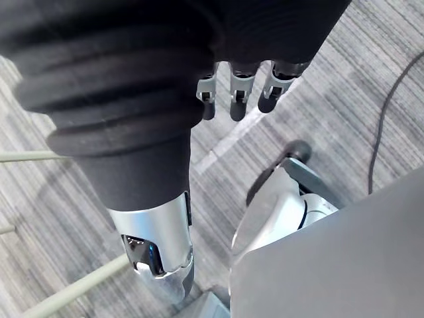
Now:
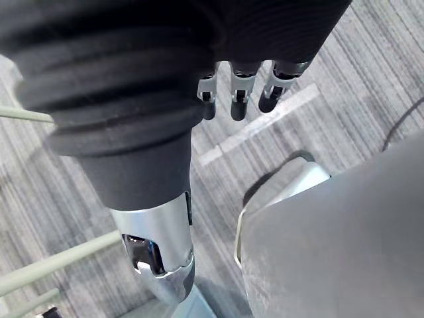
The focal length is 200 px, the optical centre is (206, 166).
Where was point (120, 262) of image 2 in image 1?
[138, 281]
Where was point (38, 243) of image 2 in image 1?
[59, 276]
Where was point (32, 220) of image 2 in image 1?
[50, 254]
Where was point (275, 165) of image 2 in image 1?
[272, 160]
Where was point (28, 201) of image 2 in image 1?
[43, 236]
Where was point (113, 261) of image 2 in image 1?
[131, 282]
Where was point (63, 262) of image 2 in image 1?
[78, 293]
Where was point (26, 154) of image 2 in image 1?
[34, 192]
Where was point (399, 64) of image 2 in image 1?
[378, 33]
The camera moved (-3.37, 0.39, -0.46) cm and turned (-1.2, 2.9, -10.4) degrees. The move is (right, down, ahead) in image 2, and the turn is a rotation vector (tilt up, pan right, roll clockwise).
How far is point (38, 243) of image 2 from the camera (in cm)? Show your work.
Same point in image 1: (59, 276)
Lens distortion: small
Corrected for the turn = (59, 276) rotated by (1.2, -2.9, 10.4) degrees = (26, 245)
Shift in x = 26 - 38 = -12 px
Pixels from centre = 26 - 206 = -180 px
Depth = (focal length * move right - pixels from centre * move ahead) / shift = (200 * (-3.37) - (-180) * (-0.46)) / (-12) = (-674 - 82.8) / (-12) = -756.8 / (-12) = 63.1 cm
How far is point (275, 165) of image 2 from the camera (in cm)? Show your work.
Same point in image 1: (272, 160)
Lens distortion: small
Corrected for the turn = (272, 160) rotated by (1.2, -2.9, 10.4) degrees = (261, 167)
Shift in x = 261 - 275 = -14 px
Pixels from centre = 261 - 206 = 55 px
Depth = (focal length * move right - pixels from centre * move ahead) / shift = (200 * (-3.37) - 55 * (-0.46)) / (-14) = (-674 - (-25.3)) / (-14) = -648.7 / (-14) = 46.3 cm
